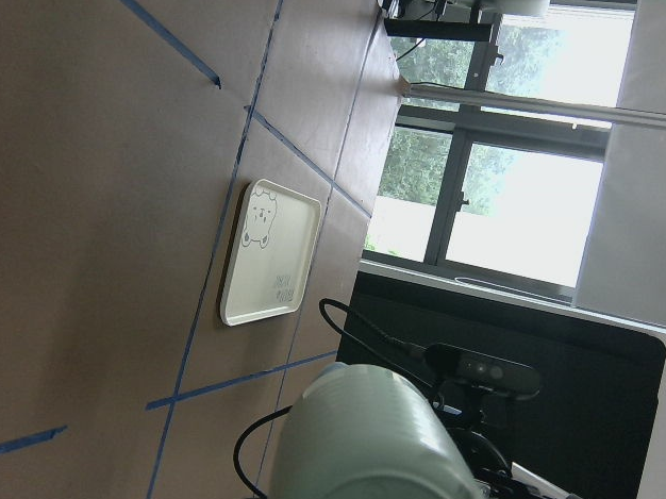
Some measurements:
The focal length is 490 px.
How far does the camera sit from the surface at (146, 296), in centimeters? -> 54.2 centimeters
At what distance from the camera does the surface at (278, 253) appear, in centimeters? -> 85.2 centimeters
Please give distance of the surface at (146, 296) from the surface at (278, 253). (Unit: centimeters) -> 33.2 centimeters
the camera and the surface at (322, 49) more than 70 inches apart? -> no
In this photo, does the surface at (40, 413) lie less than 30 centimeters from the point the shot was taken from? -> no
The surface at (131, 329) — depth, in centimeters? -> 53.0 centimeters
